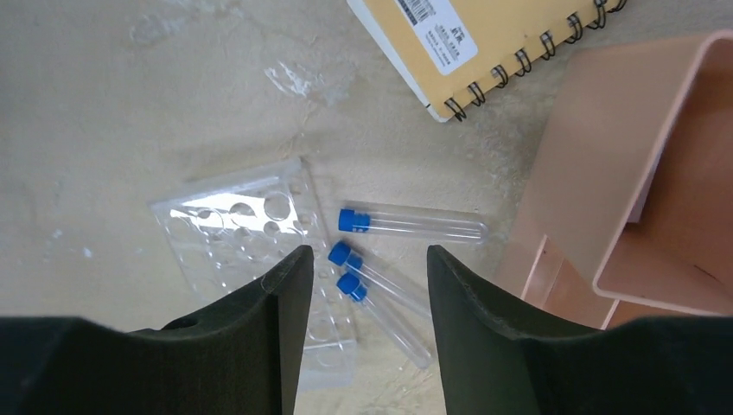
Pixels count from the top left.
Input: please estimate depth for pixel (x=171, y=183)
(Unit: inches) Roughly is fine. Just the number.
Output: 9
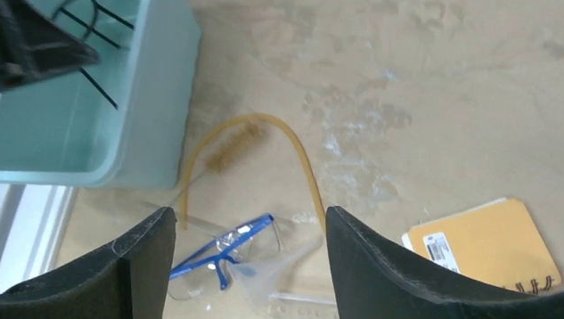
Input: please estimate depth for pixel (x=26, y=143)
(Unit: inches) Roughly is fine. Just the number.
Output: 19
